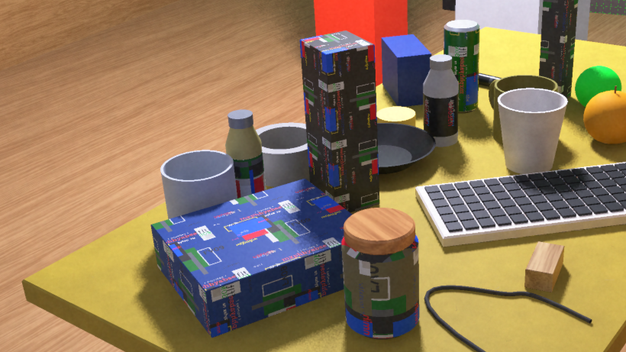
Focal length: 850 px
What's the z-distance of the keyboard at (x=543, y=202) from the camera? Round it. Answer in a sentence.
The camera's distance to the keyboard at (x=543, y=202) comes out to 39 inches.
What's the z-distance of the cup at (x=530, y=129) from the camera? Round it. Answer in a sentence.
The camera's distance to the cup at (x=530, y=129) comes out to 42 inches.
What's the z-distance of the bottle at (x=245, y=153) from the camera? Round it. Answer in a sentence.
The camera's distance to the bottle at (x=245, y=153) comes out to 40 inches.
